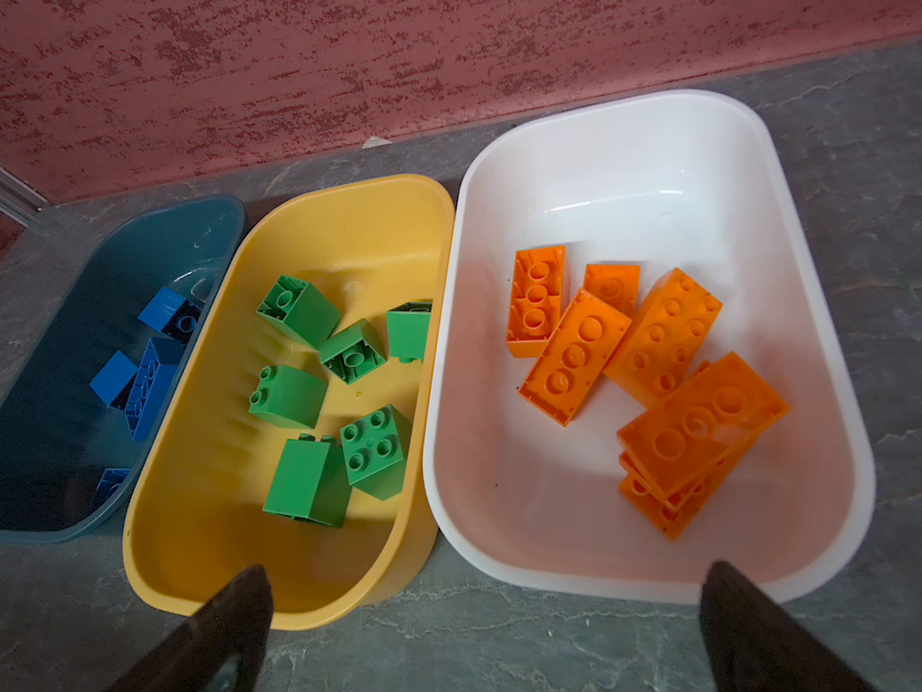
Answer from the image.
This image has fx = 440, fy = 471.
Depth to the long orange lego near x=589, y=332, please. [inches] 9.4 in
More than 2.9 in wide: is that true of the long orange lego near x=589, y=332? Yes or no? No
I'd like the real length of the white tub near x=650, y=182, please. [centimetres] 24.3 cm
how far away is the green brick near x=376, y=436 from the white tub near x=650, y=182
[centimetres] 22.8 cm
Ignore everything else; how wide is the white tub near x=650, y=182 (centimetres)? 16.3 cm
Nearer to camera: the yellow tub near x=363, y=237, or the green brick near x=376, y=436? The green brick
